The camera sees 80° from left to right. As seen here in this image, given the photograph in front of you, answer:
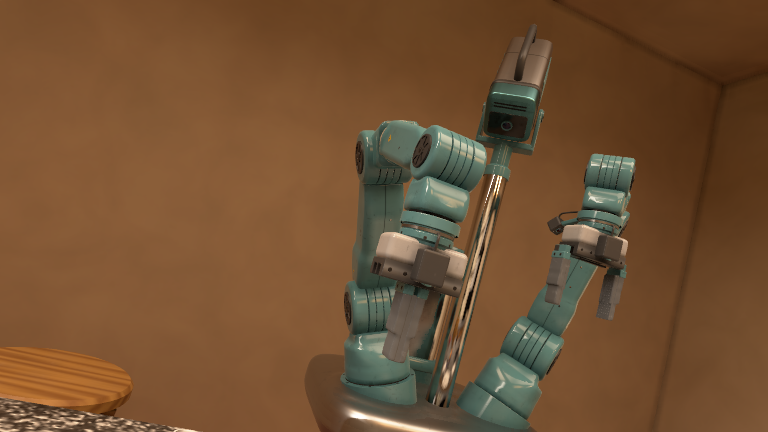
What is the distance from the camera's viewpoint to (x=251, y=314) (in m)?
2.322

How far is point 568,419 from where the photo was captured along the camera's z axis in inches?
111.07

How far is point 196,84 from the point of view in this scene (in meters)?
2.291

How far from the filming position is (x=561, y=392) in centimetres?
281.5

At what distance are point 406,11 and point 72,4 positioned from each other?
165.8cm

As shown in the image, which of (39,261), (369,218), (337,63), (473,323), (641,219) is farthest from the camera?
(641,219)

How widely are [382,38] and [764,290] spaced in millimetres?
2588

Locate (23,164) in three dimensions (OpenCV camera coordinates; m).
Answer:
(-1.618, -0.231, 2.071)

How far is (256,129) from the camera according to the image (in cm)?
236.5

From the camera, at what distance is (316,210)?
7.990 ft

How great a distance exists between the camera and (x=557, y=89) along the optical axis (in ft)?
9.488

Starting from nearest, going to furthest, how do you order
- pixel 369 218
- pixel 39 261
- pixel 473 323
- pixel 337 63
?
1. pixel 369 218
2. pixel 39 261
3. pixel 337 63
4. pixel 473 323

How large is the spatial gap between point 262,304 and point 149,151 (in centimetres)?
92.3

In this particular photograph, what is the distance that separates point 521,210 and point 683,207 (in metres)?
1.261

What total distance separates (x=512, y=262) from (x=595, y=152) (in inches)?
36.36

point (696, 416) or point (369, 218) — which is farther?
point (696, 416)

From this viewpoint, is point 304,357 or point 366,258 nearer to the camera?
point 366,258

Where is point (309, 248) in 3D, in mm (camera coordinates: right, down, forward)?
(-390, 170, 2417)

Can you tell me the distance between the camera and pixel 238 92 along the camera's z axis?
7.699 ft

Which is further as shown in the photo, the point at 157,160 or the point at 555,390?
the point at 555,390

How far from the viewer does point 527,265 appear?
2782mm

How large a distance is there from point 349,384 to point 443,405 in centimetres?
21.1

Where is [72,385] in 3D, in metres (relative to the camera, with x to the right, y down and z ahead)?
(-0.762, 0.415, 1.129)
